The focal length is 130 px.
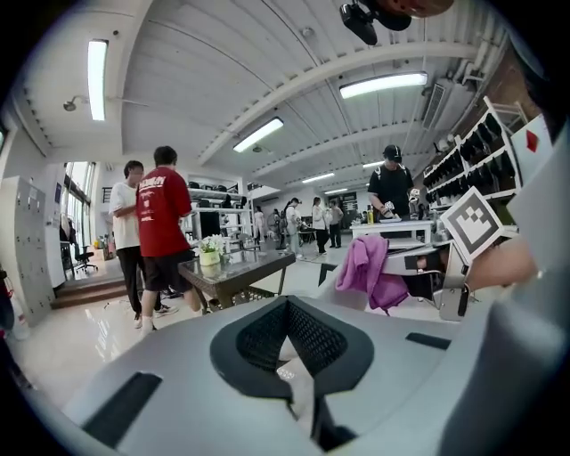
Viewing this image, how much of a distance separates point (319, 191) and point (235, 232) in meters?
3.859

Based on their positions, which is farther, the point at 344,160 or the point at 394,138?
the point at 344,160

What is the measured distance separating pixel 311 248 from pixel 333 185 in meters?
2.941

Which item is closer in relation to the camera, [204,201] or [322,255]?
[204,201]

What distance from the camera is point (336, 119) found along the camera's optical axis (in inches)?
86.18

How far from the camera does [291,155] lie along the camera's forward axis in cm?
361.3

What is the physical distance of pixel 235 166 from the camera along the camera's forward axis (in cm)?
393.9

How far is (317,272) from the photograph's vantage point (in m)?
2.320

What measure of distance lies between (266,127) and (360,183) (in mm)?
4733

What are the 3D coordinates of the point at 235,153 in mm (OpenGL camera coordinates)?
(-1293, 2018, -3172)

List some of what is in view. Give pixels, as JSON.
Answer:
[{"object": "cloth", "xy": [370, 272]}]

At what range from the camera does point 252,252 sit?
1120mm

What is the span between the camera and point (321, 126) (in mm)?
2403

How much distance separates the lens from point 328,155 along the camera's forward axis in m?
3.713

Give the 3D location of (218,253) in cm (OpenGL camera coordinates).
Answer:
(-42.8, -15.3, -81.8)

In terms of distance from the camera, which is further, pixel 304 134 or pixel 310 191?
pixel 310 191

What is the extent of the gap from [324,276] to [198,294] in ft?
2.852

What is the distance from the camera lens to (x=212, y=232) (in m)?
2.246
